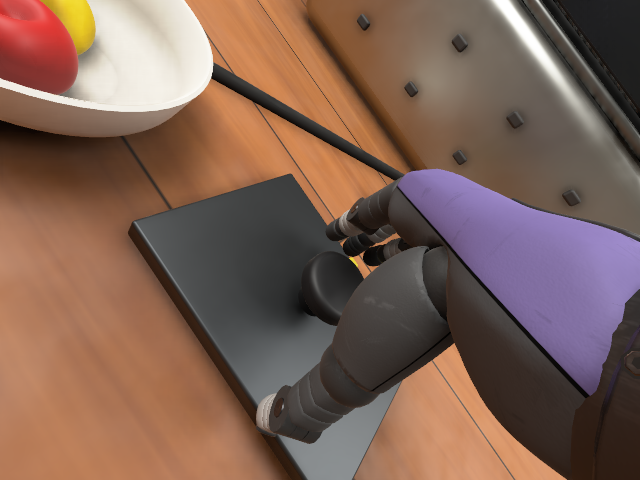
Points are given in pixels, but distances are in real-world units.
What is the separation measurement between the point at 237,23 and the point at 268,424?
1.249 ft

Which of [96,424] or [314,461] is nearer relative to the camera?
[96,424]

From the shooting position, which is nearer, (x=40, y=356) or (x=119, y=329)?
(x=40, y=356)

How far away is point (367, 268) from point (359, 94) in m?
0.305

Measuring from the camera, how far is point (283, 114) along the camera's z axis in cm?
29.9

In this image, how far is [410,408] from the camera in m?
0.233

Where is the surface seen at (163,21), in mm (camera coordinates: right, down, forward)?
(-105, -147, 204)

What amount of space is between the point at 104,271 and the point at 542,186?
17.07 inches

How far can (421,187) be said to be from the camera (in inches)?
4.19

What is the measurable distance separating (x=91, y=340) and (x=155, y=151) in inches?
4.70

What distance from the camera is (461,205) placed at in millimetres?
85

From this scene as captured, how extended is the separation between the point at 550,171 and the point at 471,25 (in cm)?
19.0

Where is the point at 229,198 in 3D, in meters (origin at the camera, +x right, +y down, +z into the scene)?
(-0.059, -0.027, 0.198)

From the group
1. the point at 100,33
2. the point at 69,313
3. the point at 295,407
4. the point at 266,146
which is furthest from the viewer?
the point at 266,146

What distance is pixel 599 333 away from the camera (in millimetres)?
46

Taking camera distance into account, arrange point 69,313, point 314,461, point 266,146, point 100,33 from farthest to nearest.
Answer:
point 266,146, point 100,33, point 314,461, point 69,313

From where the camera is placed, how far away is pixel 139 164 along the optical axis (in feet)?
0.608

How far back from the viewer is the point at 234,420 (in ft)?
0.506

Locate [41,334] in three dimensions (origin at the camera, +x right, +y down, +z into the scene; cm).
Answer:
(-11.4, 3.9, 12.5)

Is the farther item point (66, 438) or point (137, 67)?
point (137, 67)

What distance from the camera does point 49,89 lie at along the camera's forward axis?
0.151 meters

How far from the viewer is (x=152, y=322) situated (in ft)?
0.496

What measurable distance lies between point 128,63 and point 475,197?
0.231m
